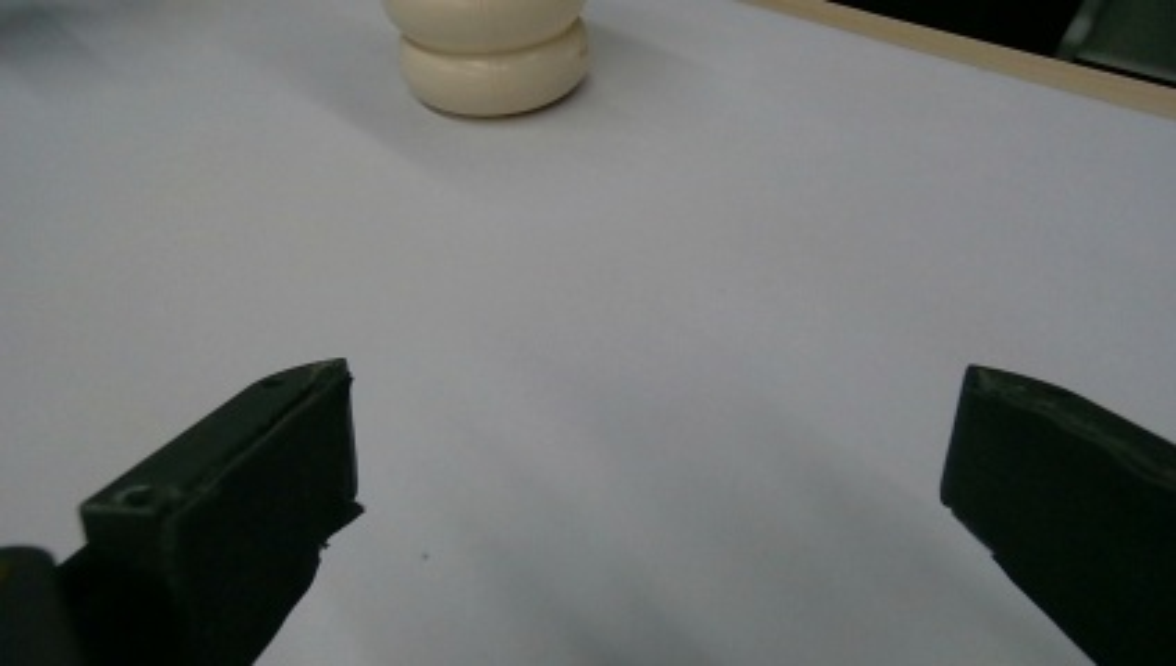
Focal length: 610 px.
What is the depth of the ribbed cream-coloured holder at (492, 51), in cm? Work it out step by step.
Real span ≈ 9.4 cm
Edge pixels: (400, 58), (586, 58)
Span in pixels = 586 - 400 = 186 px
Depth = focal length · real span / span in pixels = 610 · 9.4 / 186 = 30.8 cm
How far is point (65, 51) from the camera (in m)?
0.39
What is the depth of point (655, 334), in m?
0.21
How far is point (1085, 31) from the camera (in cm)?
122.2
